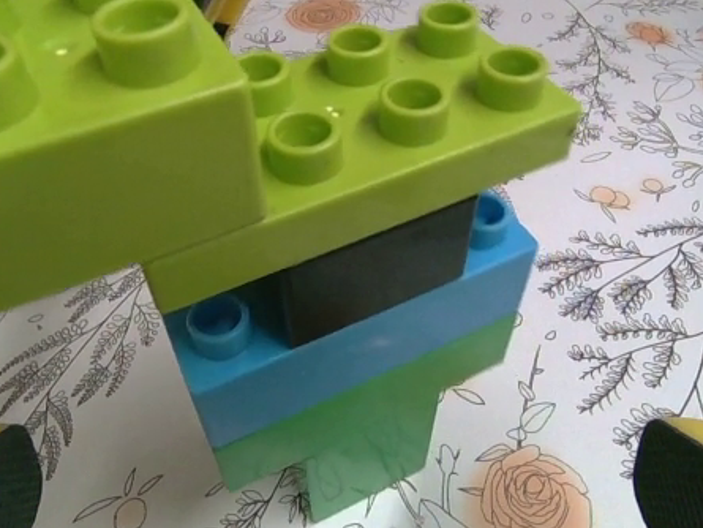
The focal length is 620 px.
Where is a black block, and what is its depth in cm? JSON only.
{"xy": [389, 267], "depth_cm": 8.7}
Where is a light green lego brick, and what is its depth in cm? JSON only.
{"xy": [81, 141], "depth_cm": 5.3}
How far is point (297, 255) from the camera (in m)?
0.076
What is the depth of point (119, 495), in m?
0.154
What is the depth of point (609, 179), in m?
0.229
